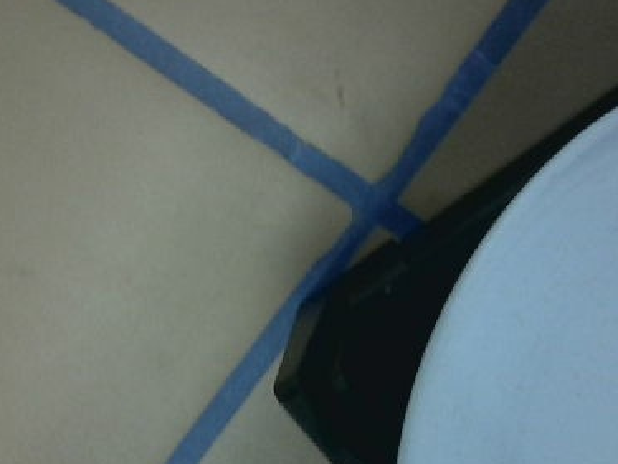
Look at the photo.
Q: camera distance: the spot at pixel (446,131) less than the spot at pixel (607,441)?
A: No
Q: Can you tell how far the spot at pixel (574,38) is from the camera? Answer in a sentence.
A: I'd estimate 0.239 m.
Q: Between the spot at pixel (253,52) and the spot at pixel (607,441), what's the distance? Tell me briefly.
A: 0.156 m or so.
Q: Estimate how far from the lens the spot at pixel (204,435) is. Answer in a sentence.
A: It's 0.278 m away.
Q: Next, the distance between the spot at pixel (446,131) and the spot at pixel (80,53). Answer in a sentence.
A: The distance is about 0.121 m.
